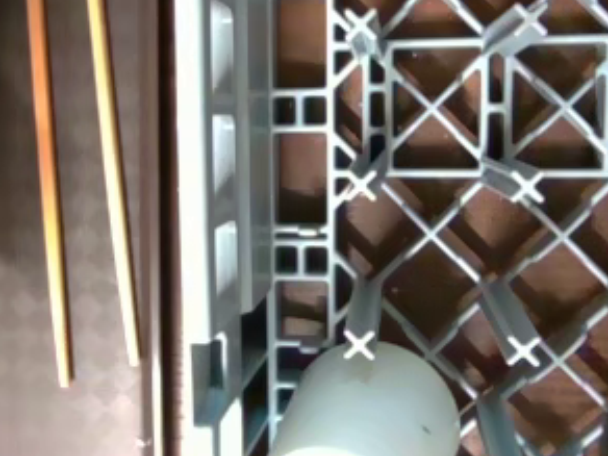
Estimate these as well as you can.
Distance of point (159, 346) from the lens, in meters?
~0.335 m.

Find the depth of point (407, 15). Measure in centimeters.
~29.1 cm.

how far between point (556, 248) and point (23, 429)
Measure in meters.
~0.282 m.

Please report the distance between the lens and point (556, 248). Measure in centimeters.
~30.5 cm.

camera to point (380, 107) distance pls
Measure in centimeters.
~29.8 cm.

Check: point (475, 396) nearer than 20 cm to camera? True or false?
False.

